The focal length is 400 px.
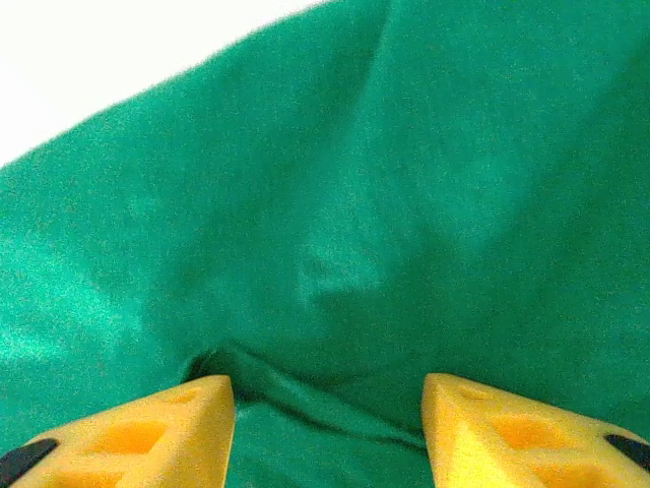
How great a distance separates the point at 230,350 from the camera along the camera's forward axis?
0.332 ft

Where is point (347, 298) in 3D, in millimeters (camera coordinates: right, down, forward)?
(6, 12, 92)

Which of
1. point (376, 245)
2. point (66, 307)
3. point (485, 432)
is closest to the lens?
point (485, 432)

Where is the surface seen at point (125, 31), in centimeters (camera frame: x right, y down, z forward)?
(-5.0, -5.5, 10.1)

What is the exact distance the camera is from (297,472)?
0.355 feet

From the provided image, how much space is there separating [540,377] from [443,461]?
0.032 m

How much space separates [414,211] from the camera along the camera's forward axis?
85 millimetres

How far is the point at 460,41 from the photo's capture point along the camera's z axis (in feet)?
0.248

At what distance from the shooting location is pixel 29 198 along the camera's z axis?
0.105 m

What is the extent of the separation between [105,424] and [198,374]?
36 millimetres

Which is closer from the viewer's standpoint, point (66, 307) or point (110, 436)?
point (110, 436)

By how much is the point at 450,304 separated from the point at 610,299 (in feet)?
0.108

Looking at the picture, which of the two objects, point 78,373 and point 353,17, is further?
point 78,373

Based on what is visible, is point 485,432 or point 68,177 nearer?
point 485,432

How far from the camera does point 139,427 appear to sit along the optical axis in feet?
0.235

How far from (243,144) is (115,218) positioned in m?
0.039

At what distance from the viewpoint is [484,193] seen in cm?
8.2

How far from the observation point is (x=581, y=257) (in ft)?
0.273

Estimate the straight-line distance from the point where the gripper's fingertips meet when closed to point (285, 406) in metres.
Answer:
0.016

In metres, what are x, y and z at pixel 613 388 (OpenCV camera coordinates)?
(0.066, 0.032, 0.088)

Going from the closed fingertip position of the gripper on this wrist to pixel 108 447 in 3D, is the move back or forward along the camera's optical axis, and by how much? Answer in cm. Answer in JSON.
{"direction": "back", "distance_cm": 2.4}

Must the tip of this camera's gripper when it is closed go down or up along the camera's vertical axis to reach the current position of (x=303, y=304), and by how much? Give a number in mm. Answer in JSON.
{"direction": "up", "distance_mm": 21}

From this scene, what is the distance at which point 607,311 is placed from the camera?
0.084 m

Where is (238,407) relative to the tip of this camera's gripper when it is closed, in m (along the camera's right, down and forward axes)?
(-0.023, 0.007, 0.012)

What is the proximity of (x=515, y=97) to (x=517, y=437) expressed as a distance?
64 millimetres

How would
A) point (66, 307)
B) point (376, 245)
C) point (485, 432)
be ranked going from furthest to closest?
point (66, 307) → point (376, 245) → point (485, 432)
